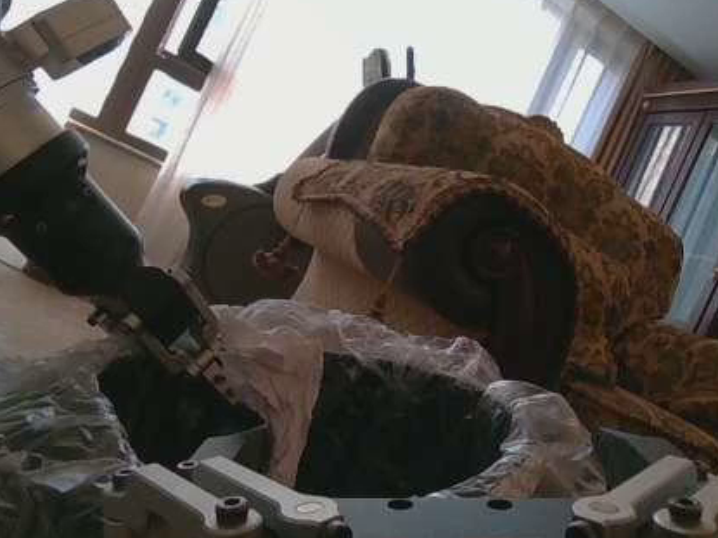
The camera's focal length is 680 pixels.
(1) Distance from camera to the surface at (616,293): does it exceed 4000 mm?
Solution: No.
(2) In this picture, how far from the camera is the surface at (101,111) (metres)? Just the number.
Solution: 3.179
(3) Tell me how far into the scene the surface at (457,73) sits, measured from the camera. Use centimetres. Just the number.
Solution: 356.6
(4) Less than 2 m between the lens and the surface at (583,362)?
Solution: Yes.
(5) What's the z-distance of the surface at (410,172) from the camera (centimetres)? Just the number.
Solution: 104.1
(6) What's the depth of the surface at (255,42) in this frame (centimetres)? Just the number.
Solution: 319.2
